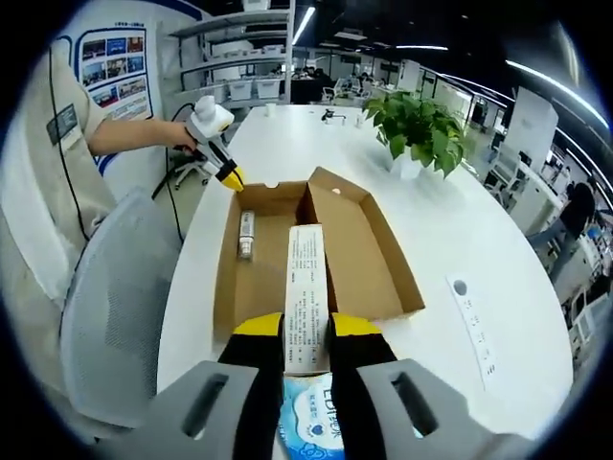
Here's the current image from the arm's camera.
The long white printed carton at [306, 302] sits 11.9 cm from the camera.
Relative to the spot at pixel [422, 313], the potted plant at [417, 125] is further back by 16.9 cm.
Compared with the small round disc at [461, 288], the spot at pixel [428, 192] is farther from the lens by 26.1 cm.
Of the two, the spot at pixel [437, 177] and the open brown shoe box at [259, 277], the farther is the spot at pixel [437, 177].
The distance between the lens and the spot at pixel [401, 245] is 41.7 cm.
